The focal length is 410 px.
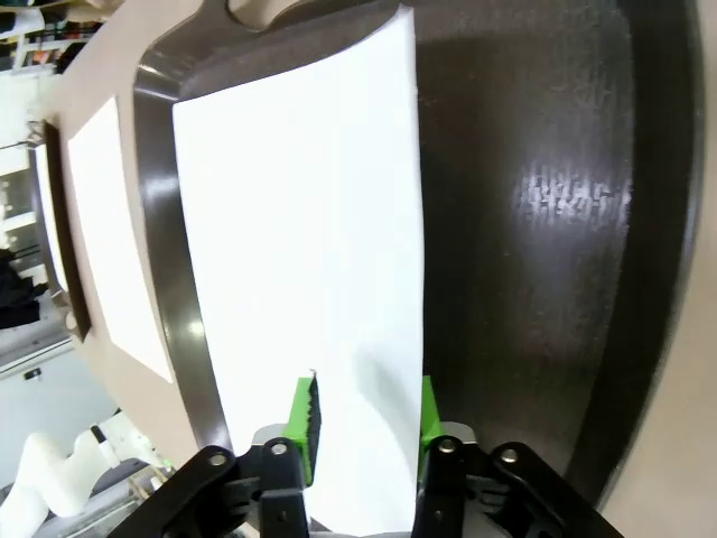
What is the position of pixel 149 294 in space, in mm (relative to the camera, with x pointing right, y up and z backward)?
(-204, -12, -353)

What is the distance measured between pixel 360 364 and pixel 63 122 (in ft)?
1.899

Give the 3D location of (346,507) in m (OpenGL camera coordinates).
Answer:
(-0.010, -0.149, -0.239)

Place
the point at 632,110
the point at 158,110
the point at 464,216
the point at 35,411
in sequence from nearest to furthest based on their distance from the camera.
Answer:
the point at 632,110, the point at 464,216, the point at 158,110, the point at 35,411

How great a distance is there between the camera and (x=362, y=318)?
17.9 cm

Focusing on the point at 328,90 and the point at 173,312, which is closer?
the point at 328,90

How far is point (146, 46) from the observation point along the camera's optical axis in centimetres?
24.6

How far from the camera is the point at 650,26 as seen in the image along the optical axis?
0.238ft

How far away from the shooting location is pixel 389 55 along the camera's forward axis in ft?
0.423

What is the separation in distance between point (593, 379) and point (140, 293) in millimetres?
395

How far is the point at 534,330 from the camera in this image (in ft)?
0.432

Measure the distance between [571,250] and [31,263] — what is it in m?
4.696

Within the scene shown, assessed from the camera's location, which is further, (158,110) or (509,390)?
(158,110)

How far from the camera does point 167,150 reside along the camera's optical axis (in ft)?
0.755

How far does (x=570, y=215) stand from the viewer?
113 mm

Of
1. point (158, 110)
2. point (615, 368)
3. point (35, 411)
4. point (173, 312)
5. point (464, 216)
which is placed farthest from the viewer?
point (35, 411)

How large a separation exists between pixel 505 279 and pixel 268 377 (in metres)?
0.167

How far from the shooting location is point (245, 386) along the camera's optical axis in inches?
10.49

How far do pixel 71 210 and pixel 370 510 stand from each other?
583mm

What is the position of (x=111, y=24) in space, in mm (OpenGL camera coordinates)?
(-245, 253, -281)

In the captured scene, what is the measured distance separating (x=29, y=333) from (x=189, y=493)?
195.00 inches

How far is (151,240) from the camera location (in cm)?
24.5

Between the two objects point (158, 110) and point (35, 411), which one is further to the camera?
point (35, 411)
